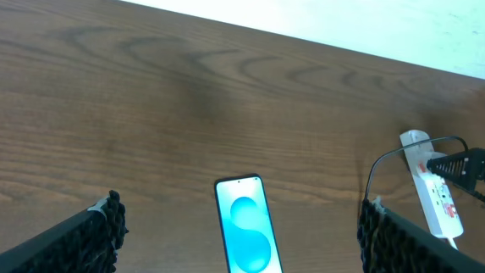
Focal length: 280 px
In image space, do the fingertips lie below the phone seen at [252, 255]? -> no
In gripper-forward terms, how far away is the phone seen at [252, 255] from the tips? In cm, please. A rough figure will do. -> 19 cm
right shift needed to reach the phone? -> yes
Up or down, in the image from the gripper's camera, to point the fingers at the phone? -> down
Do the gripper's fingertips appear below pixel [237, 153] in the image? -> yes
